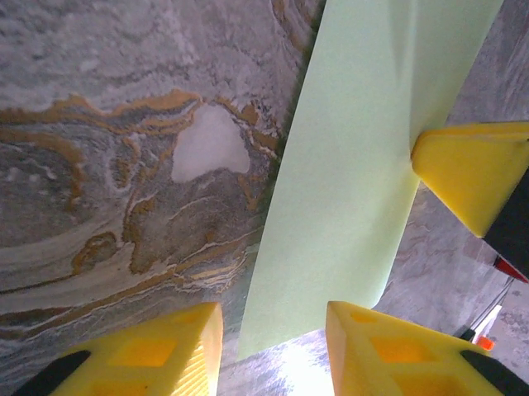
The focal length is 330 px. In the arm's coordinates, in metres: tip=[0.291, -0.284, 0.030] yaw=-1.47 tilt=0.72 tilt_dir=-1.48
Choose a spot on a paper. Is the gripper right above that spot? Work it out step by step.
Paper: at (392, 61)
Going straight down, the gripper lands at: (242, 293)
Gap right in the image: about 0.063 m
Gap up in the image: about 0.066 m
Image right, in the arm's axes = (cos(yaw), sin(yaw)) = (cos(-1.47), sin(-1.47)) = (0.101, -0.995)
Image up, in the arm's axes = (-sin(yaw), cos(yaw)) = (0.995, 0.101)
Move = gap right * image right + gap up * image up = 0.063 * (0.101, -0.995) + 0.066 * (0.995, 0.101) = (0.072, -0.056) m
Goal = tip + move = (0.291, -0.284) + (0.072, -0.056) = (0.363, -0.340) m
Length of the move = sqrt(0.072^2 + (-0.056)^2) = 0.091 m
Lined up (within 0.02 m)? 0.091 >= 0.02, so no
